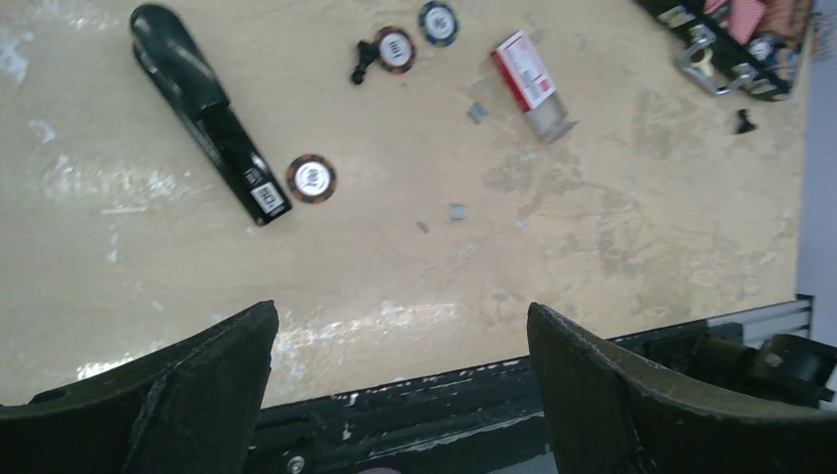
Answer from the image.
### Work out how far the gripper fingertips are from the poker chip seen at 309,175.
Options: 0.104 m | 0.222 m | 0.475 m
0.222 m

### Say whether the red-and-white box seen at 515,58 is left of the gripper.
Options: Yes | No
No

### How long is a straight line from the fingertips to the black stapler?
Options: 0.207 m | 0.122 m
0.207 m

